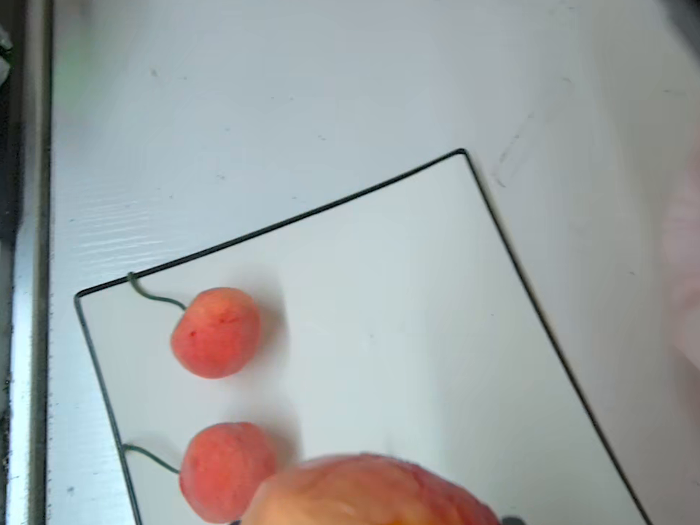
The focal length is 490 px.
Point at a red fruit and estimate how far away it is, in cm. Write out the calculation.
Position in the image: (215, 340)
Opposite edges: (186, 311), (252, 355)
Span in pixels = √((252 − 186)² + (355 − 311)²) = 79 px
True span ≈ 3.4 cm
Depth = focal length × true span / span in pixels = 490 × 3.4 / 79 = 21.1 cm
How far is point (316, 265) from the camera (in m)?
0.27
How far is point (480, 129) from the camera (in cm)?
31.0
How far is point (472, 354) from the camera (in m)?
0.26
